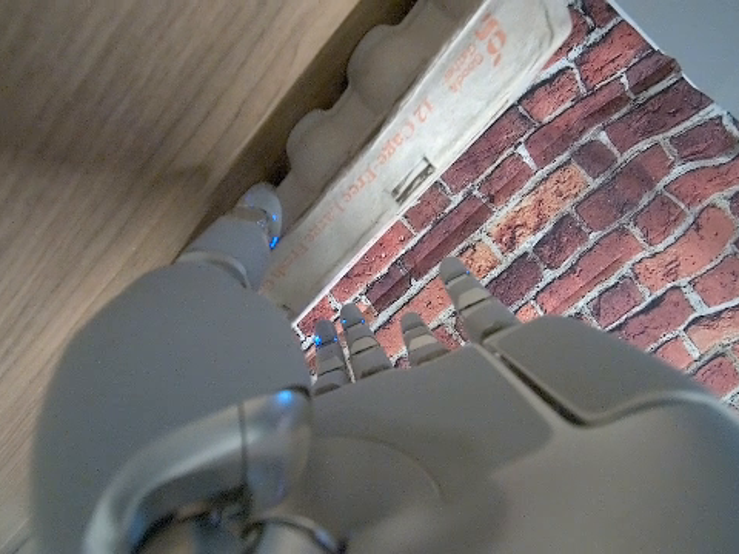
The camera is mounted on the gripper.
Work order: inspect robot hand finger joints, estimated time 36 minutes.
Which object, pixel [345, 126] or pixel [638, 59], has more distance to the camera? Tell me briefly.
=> Between pixel [345, 126] and pixel [638, 59], the one lying at greater depth is pixel [638, 59].
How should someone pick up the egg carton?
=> Gently, keeping it level without squeezing.
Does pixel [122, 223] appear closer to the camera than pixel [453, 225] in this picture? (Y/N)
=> Y
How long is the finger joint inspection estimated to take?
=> The inspection is estimated to take 36 minutes.
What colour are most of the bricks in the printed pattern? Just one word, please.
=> Red
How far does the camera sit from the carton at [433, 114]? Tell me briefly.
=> The carton at [433, 114] lies at roughly 14.9 centimeters from the camera.
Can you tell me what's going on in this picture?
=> A grey robotic hand is reaching toward an egg carton that lies beside a wood-grain surface and a brick-patterned sheet.
